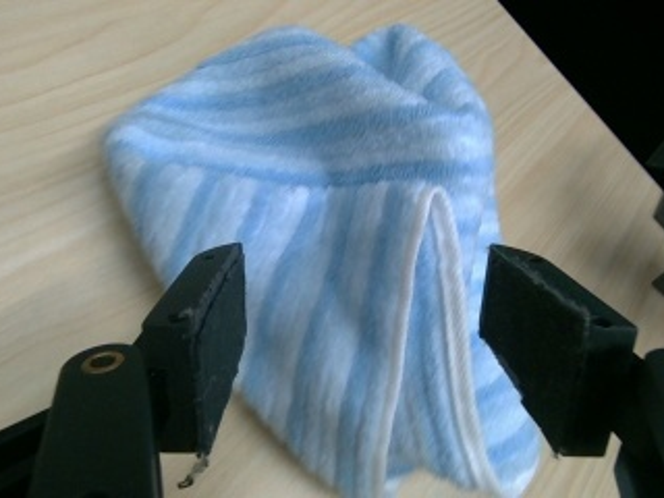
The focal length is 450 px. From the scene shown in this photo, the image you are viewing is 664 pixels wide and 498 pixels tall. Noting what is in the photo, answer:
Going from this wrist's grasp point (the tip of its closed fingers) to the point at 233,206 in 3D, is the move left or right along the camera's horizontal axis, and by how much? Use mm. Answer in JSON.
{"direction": "left", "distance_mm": 43}

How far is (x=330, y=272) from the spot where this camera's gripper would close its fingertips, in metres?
0.042

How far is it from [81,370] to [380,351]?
0.094 m

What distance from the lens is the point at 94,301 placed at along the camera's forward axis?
0.159 m

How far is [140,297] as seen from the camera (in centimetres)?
16.6

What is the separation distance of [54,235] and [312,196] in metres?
0.096

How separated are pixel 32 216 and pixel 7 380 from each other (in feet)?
0.191

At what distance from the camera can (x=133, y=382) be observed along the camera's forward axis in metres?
0.061

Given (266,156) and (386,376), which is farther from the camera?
(266,156)

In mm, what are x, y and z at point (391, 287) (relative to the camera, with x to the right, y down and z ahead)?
(18, 12, 140)

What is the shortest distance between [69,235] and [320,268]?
95 millimetres

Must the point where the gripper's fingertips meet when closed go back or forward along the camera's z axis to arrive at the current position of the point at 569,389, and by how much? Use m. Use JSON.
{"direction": "back", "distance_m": 0.039}

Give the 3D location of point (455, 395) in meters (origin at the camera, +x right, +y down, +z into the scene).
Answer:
(0.038, 0.045, 0.139)

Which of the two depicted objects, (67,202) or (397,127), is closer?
(397,127)

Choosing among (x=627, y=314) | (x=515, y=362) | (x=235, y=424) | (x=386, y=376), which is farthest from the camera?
(x=627, y=314)

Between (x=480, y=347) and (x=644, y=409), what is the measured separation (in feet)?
0.352

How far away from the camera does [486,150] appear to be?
149mm

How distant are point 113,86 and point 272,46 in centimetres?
7.5

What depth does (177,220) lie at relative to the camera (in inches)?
6.05

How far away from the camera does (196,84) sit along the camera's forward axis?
0.185 m

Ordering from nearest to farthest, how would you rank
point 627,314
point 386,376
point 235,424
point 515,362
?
1. point 515,362
2. point 386,376
3. point 235,424
4. point 627,314

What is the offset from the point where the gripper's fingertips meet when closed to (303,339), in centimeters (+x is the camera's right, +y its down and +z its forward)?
(-1.8, 2.4, 3.8)

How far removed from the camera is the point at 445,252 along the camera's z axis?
13.9 centimetres

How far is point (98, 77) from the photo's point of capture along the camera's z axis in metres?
0.196

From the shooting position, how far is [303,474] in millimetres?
166

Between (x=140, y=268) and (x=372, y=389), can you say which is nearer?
(x=372, y=389)

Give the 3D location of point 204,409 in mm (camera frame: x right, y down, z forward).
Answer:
(-21, 26, 73)
